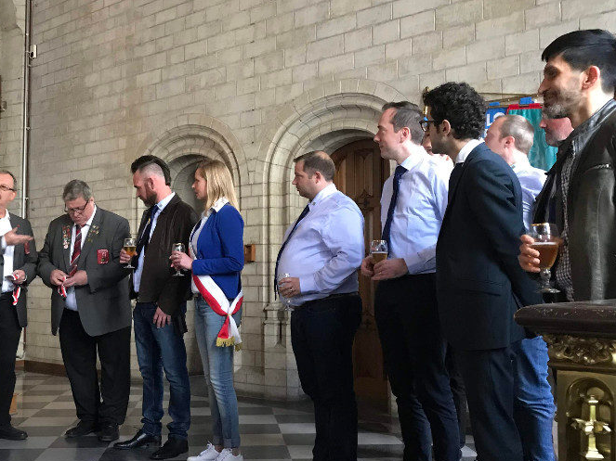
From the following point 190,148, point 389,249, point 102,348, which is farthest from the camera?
point 190,148

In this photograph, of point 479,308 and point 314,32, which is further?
point 314,32

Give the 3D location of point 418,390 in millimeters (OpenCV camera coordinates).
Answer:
(438, 638, 2865)

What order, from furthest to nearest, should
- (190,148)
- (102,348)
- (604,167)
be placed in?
(190,148)
(102,348)
(604,167)

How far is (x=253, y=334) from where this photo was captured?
614 cm

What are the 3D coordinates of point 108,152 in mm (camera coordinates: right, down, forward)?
(-2113, -826, 7366)

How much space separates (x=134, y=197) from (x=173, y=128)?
0.87 meters

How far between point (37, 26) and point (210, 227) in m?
5.98

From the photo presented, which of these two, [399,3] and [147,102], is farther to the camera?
[147,102]

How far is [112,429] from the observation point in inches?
164

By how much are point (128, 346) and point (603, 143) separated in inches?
132

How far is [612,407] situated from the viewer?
1.19 metres

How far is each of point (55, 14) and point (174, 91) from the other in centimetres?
235

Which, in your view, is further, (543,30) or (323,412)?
(543,30)

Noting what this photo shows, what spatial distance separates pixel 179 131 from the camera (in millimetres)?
6747

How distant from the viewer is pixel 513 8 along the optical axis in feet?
15.9

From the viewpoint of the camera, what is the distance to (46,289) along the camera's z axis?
25.5 feet

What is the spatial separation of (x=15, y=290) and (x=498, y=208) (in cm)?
309

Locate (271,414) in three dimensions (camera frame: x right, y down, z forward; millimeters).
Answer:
(-268, 1346, 5180)

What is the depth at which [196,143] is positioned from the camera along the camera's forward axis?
6681 mm

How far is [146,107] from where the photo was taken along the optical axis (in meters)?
7.06

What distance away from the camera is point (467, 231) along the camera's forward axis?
2.38 m

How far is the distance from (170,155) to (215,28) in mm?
1296
